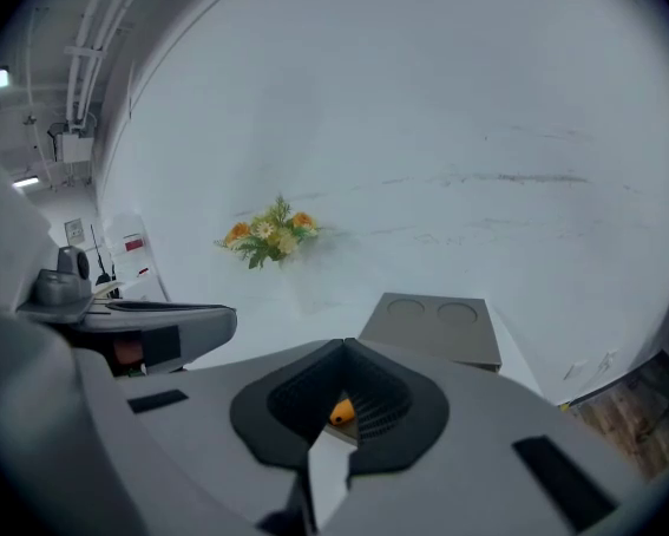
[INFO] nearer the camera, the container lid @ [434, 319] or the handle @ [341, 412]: The handle.
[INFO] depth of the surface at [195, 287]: 81.5 cm.
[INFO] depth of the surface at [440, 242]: 35.8 cm.
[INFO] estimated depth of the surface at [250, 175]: 45.9 cm.
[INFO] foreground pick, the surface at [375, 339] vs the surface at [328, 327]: The surface at [375, 339].
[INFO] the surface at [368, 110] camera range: 29.9 cm.
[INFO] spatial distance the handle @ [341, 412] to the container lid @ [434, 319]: 23.2 cm.
